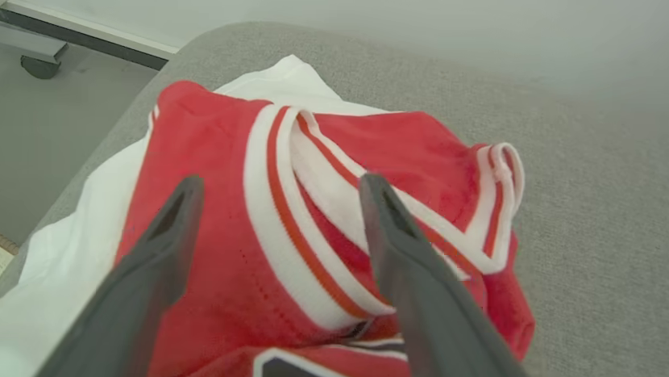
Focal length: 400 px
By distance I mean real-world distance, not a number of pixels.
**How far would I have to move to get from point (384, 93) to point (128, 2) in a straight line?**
469 millimeters

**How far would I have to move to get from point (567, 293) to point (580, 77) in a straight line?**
376 millimeters

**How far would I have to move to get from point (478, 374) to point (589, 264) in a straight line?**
171 millimeters

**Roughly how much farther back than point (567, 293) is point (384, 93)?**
64 millimeters

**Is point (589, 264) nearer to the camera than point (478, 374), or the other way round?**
point (478, 374)

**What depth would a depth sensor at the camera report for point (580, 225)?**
217 millimeters

